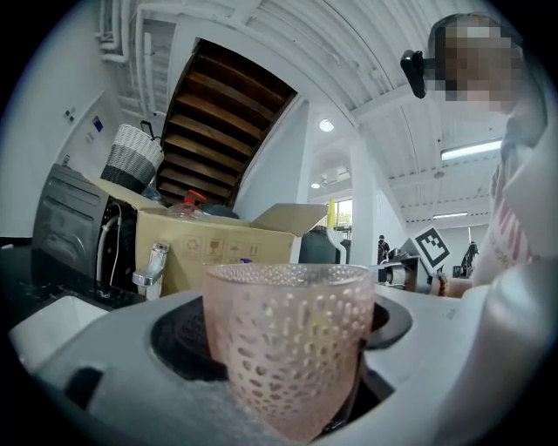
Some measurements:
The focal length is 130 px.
I want to know how far point (x=207, y=157) is from the camera. (Unit: feet) approx. 5.1 ft
the depth at point (x=295, y=234)? (Unit: feet) approx. 1.8 ft
Give the depth of point (x=305, y=132) relative to the camera. (Unit: feet) approx. 3.4 ft
